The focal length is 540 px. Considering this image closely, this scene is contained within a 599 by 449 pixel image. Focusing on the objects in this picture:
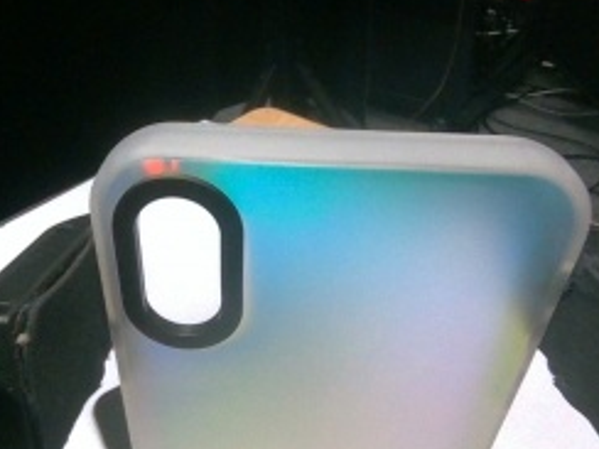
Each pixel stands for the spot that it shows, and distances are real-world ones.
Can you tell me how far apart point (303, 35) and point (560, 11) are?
90.6 centimetres

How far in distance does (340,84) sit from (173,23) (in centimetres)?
52.1

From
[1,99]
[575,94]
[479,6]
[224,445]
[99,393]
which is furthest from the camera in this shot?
[575,94]

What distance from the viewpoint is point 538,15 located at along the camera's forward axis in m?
1.86

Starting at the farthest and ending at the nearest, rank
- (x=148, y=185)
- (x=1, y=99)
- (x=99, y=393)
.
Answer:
1. (x=1, y=99)
2. (x=99, y=393)
3. (x=148, y=185)

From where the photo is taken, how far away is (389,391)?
0.293ft

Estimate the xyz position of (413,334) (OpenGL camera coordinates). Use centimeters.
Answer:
(1.7, -1.7, -8.4)

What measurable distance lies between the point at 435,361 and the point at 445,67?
60.21 inches

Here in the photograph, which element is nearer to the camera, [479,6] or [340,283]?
[340,283]

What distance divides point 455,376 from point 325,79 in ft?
5.21

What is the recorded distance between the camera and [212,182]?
0.228 feet

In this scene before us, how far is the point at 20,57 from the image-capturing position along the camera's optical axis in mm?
1026

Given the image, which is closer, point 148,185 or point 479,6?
point 148,185

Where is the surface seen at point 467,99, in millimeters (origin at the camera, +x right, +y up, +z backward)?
(515, 386, -1668)

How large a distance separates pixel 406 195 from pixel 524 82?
7.218ft

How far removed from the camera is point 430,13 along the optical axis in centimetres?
142.6

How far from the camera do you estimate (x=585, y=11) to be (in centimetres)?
166.4

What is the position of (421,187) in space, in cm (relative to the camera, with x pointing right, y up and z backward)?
(1.6, 0.5, -7.1)

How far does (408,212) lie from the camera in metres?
0.07

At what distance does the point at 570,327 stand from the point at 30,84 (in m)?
1.19

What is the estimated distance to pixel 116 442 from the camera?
1.010 ft

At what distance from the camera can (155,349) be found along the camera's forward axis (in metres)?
0.08

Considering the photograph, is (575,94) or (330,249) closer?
(330,249)
